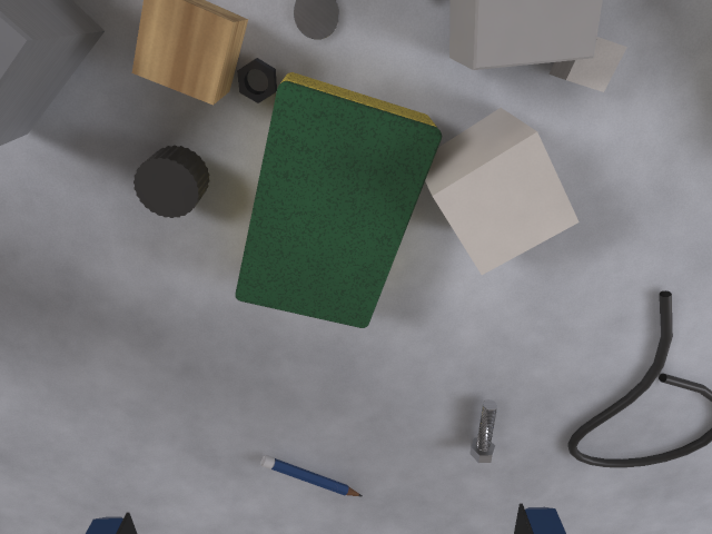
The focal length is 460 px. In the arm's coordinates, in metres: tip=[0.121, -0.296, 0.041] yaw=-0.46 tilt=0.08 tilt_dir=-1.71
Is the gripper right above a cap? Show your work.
Cap: at (171, 181)
Going straight down, the gripper lands at: (333, 258)
Error right in the image ≈ -0.074 m
Error up in the image ≈ 0.038 m
Image right, in the arm's axes = (cos(yaw), sin(yaw)) = (cos(-0.46), sin(-0.46)) = (0.896, -0.444)
Image up, in the arm's axes = (-sin(yaw), cos(yaw)) = (0.444, 0.896)
Move = error right · image right + error up · image up = -0.074 · (0.896, -0.444) + 0.038 · (0.444, 0.896) = (-0.049, 0.067) m
New position = tip + move = (0.121, -0.296) + (-0.049, 0.067) = (0.072, -0.229) m
Distance to move = √((-0.049)² + 0.067²) = 0.083 m
Lined up (within 0.02 m)? 0.083 ≥ 0.02, so no
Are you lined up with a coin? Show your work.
Coin: at (316, 17)
Going straight down, the gripper lands at: (333, 258)
Error right in the image ≈ -0.002 m
Error up in the image ≈ 0.103 m
Image right, in the arm's axes = (cos(yaw), sin(yaw)) = (cos(-0.46), sin(-0.46)) = (0.896, -0.444)
Image up, in the arm's axes = (-sin(yaw), cos(yaw)) = (0.444, 0.896)
Move = error right · image right + error up · image up = -0.002 · (0.896, -0.444) + 0.103 · (0.444, 0.896) = (0.044, 0.093) m
New position = tip + move = (0.121, -0.296) + (0.044, 0.093) = (0.165, -0.203) m
Distance to move = √(0.044² + 0.093²) = 0.103 m
Lined up (within 0.02 m)? 0.103 ≥ 0.02, so no
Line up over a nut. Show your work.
Nut: at (248, 89)
Going straight down, the gripper lands at: (333, 258)
Error right in the image ≈ -0.035 m
Error up in the image ≈ 0.075 m
Image right, in the arm's axes = (cos(yaw), sin(yaw)) = (cos(-0.46), sin(-0.46)) = (0.896, -0.444)
Image up, in the arm's axes = (-sin(yaw), cos(yaw)) = (0.444, 0.896)
Move = error right · image right + error up · image up = -0.035 · (0.896, -0.444) + 0.075 · (0.444, 0.896) = (0.002, 0.083) m
New position = tip + move = (0.121, -0.296) + (0.002, 0.083) = (0.123, -0.213) m
Distance to move = √(0.002² + 0.083²) = 0.083 m
Already lined up (within 0.02 m)? 0.083 ≥ 0.02, so no
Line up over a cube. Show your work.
Cube: at (498, 190)
Going straight down, the gripper lands at: (333, 258)
Error right in the image ≈ 0.072 m
Error up in the image ≈ 0.037 m
Image right, in the arm's axes = (cos(yaw), sin(yaw)) = (cos(-0.46), sin(-0.46)) = (0.896, -0.444)
Image up, in the arm's axes = (-sin(yaw), cos(yaw)) = (0.444, 0.896)
Move = error right · image right + error up · image up = 0.072 · (0.896, -0.444) + 0.037 · (0.444, 0.896) = (0.081, 0.001) m
New position = tip + move = (0.121, -0.296) + (0.081, 0.001) = (0.202, -0.295) m
Distance to move = √(0.081² + 0.001²) = 0.081 m
Already lined up (within 0.02 m)? 0.081 ≥ 0.02, so no
